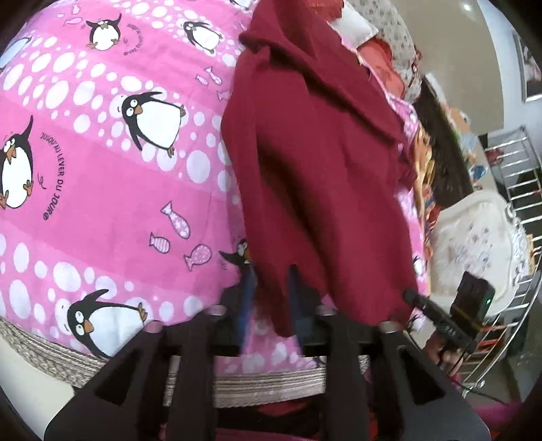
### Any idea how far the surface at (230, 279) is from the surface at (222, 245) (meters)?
0.025 m

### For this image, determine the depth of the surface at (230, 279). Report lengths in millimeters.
143 mm

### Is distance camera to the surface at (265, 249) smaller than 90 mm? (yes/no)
No

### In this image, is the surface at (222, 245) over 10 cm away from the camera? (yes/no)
Yes

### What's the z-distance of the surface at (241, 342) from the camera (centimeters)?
6.9 cm

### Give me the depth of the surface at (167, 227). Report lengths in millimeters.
122 mm

